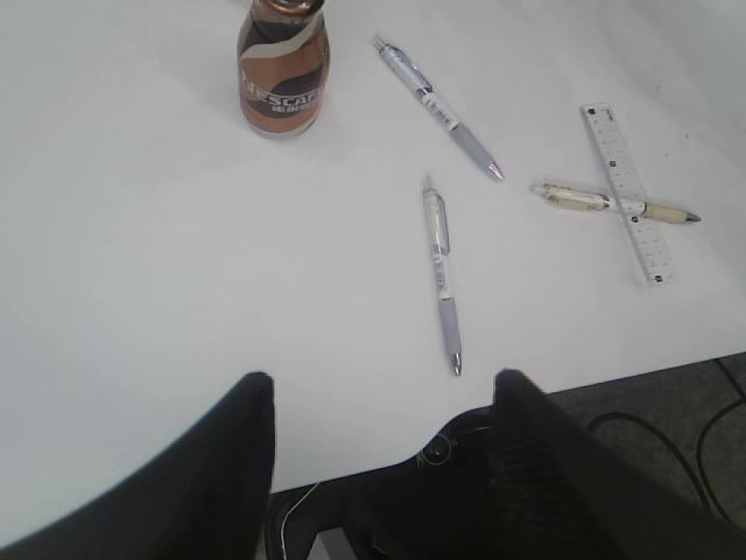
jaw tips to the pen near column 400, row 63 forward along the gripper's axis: 37.2 cm
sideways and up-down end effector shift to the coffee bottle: left 5.4 cm / up 7.2 cm
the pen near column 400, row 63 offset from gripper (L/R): right 1.5 cm
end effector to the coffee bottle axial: 23.6 cm
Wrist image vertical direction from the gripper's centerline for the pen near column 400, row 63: up
